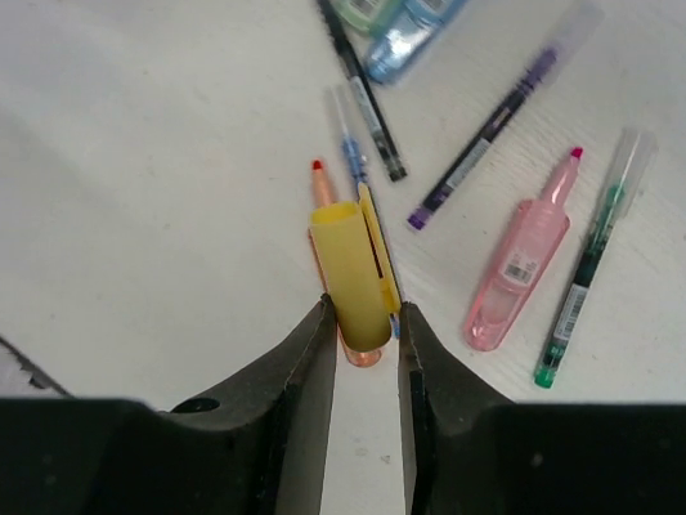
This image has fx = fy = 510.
Before the grasp: does the pink marker at (x=539, y=223) fit within a 2.2 inches grip aperture?
[1] Yes
[2] No

1

How far into the scene is the green pen at (x=637, y=146), counting from the camera?
[1] 10.0 inches
[2] 22.2 inches
[3] 14.9 inches

1

distance the green pen at (x=637, y=146) and the pink marker at (x=539, y=223)
[1] 2.5 inches
[2] 1.3 inches
[3] 0.7 inches

1

wondering how long the pink marker at (x=539, y=223) is
[1] 4.6 inches
[2] 6.7 inches
[3] 3.2 inches

1

what depth is the orange marker at (x=322, y=184) at
[1] 21.8 inches
[2] 10.8 inches

2

What's the z-distance of the pink marker at (x=539, y=223) from the camera?
[1] 18.5 inches
[2] 10.0 inches

2

